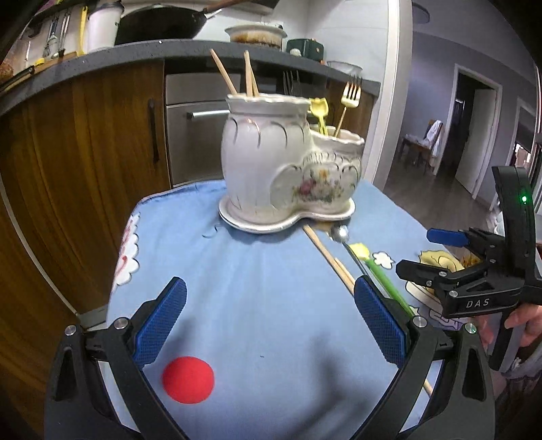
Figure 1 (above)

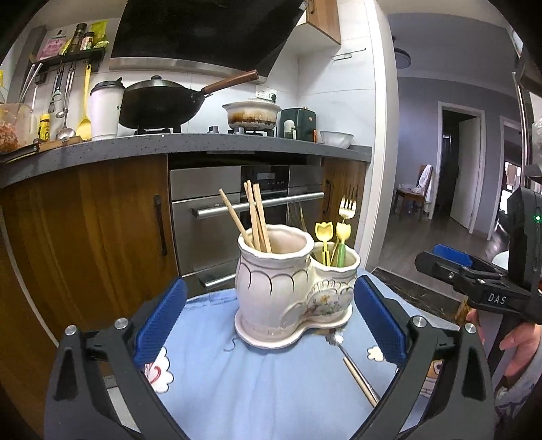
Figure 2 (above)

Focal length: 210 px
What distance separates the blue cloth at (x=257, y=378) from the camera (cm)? Approximately 19.9 cm
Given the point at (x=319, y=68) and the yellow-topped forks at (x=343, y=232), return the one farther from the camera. The point at (x=319, y=68)
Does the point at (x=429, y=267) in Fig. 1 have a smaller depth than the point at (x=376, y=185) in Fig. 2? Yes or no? Yes
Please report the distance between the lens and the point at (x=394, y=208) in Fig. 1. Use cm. Approximately 33.0 cm
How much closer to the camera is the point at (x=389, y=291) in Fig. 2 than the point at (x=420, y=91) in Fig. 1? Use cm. 179.3 cm
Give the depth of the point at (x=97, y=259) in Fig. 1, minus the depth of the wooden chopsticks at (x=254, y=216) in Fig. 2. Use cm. 17.5 cm
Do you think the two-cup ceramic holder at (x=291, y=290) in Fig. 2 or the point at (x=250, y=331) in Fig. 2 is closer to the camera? The two-cup ceramic holder at (x=291, y=290) in Fig. 2
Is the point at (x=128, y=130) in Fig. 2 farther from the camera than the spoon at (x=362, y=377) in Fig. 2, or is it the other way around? The point at (x=128, y=130) in Fig. 2
